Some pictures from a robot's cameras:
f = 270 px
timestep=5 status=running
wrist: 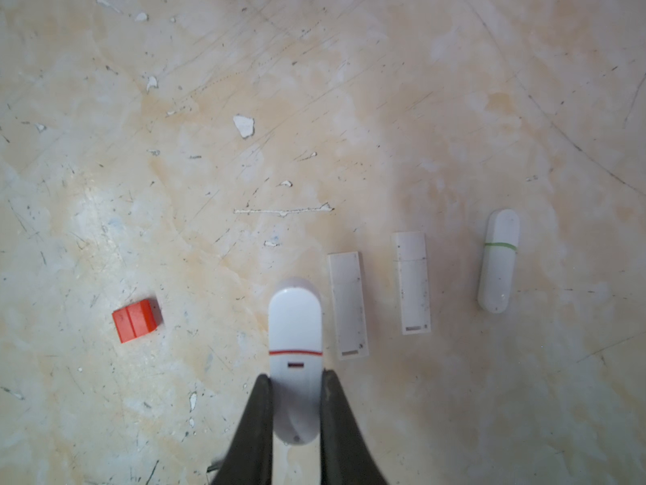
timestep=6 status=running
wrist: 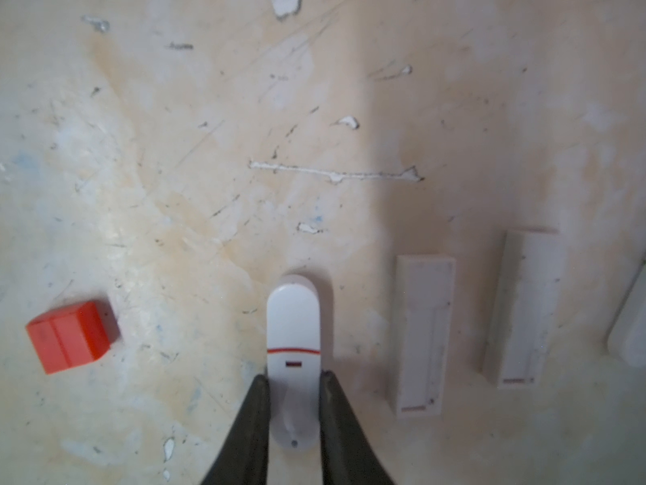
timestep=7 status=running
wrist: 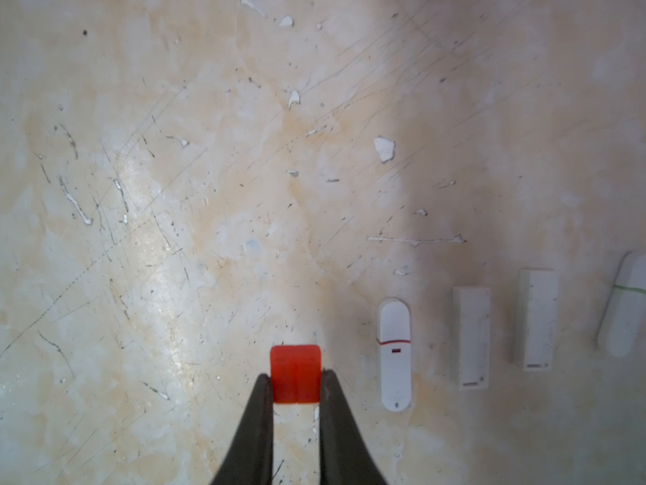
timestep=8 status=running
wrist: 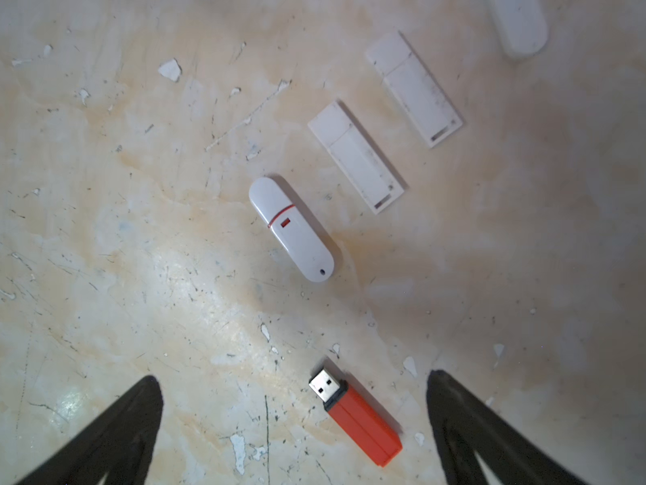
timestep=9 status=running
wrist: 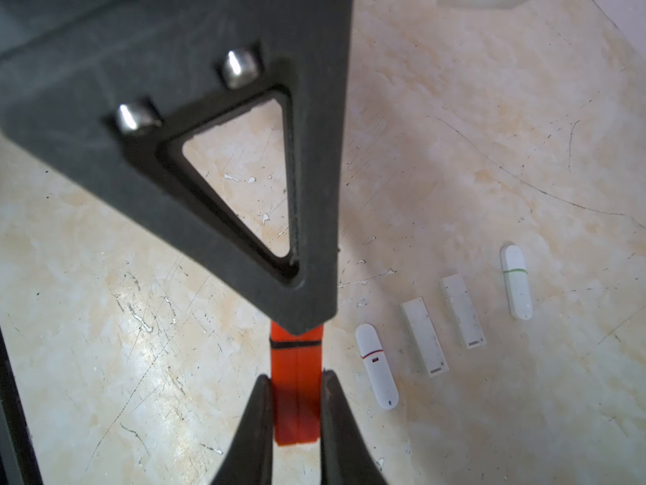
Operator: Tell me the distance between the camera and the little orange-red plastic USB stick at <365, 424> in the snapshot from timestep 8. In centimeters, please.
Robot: 14.4
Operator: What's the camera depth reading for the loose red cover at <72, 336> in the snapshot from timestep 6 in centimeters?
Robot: 7.4
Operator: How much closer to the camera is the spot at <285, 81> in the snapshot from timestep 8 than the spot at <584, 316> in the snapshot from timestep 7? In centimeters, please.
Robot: 4.7
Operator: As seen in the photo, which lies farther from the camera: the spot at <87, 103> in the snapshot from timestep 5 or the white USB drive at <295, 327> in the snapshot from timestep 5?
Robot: spot at <87, 103> in the snapshot from timestep 5
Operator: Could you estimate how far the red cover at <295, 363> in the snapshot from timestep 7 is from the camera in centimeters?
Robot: 9.1
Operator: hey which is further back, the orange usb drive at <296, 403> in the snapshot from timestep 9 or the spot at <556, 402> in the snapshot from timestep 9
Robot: spot at <556, 402> in the snapshot from timestep 9
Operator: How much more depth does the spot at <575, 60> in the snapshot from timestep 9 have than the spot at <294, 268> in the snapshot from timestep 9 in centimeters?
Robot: 26.2
